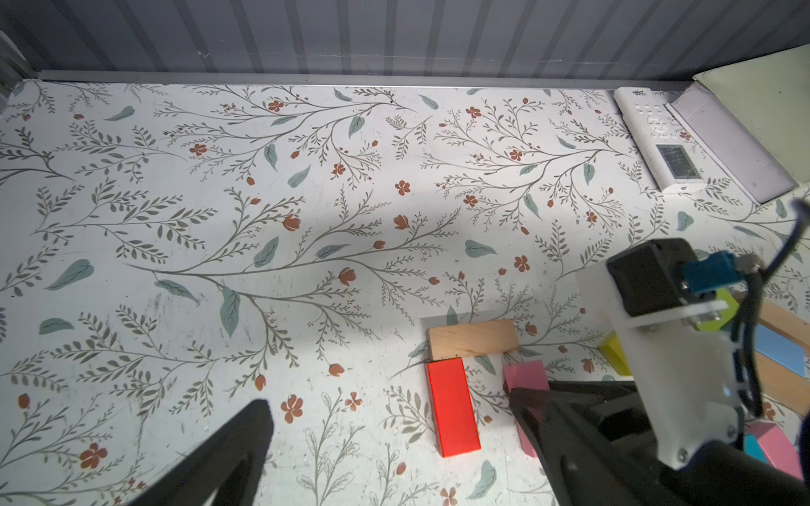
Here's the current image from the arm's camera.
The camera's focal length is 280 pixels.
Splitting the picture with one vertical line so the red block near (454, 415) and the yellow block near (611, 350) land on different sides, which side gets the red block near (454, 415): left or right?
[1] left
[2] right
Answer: 1
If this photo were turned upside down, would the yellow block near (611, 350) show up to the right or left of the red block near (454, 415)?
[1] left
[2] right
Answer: 1
